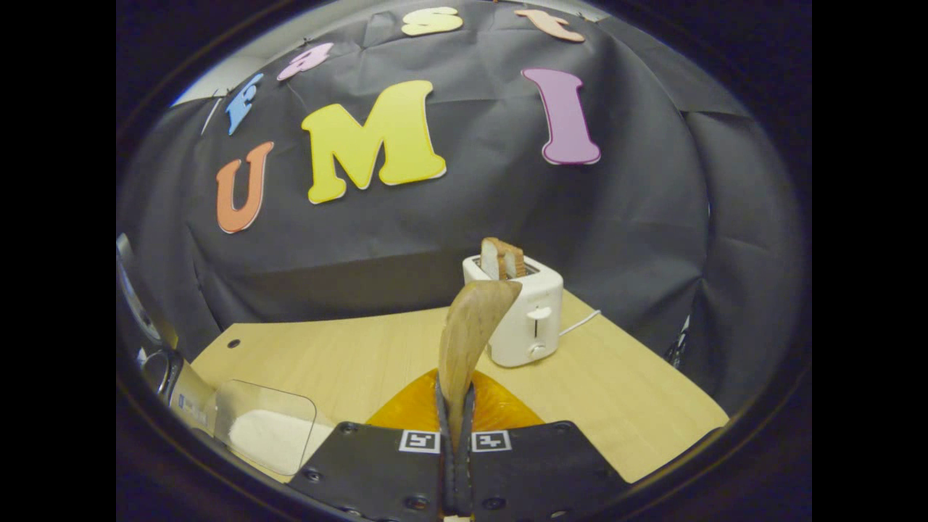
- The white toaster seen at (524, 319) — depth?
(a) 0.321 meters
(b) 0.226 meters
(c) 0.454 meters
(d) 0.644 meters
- a
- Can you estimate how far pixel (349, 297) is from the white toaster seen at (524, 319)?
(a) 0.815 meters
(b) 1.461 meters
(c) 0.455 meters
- c
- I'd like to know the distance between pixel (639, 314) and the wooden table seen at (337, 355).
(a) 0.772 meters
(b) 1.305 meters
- a
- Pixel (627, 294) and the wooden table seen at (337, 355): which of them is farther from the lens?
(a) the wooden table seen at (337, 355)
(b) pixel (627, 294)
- b
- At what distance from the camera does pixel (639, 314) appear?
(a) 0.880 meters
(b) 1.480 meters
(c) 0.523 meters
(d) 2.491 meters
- c
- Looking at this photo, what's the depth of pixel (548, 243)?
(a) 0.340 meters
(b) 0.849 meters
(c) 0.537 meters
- c
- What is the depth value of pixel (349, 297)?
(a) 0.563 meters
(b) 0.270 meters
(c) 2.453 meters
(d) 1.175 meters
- a
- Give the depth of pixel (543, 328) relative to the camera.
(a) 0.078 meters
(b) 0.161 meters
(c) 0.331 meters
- c
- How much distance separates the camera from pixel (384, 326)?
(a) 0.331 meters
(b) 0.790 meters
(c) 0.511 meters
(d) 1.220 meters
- c
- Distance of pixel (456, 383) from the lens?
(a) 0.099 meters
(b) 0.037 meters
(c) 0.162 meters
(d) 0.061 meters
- a
